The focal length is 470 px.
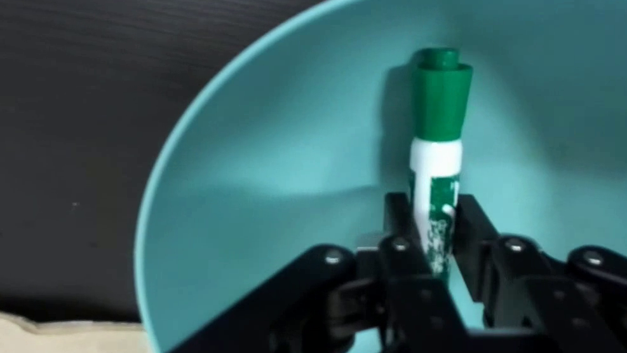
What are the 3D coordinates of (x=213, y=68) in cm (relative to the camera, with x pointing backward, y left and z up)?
(-17.0, 3.6, 3.9)

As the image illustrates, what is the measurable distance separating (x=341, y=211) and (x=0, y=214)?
0.15m

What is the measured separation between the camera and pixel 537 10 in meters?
0.10

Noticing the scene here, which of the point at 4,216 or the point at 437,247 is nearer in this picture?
the point at 437,247

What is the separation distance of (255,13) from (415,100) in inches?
2.50

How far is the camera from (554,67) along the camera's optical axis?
0.13 meters

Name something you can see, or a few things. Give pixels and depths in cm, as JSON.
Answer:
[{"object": "turquoise bowl", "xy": [239, 128], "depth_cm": 12.5}, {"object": "marker", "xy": [438, 160], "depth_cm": 14.2}]

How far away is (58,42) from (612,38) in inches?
6.96

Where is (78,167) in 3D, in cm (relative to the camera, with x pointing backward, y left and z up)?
(-19.3, 9.3, 0.4)

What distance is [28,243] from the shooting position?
211 millimetres

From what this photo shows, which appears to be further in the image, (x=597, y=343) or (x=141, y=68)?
(x=141, y=68)

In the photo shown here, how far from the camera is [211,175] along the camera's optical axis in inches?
5.10

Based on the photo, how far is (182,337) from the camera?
0.14m

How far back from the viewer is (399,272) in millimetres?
109

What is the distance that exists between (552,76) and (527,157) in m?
0.04

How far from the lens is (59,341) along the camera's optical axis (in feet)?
0.71

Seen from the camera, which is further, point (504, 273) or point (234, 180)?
point (234, 180)

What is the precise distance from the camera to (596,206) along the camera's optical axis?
159 millimetres
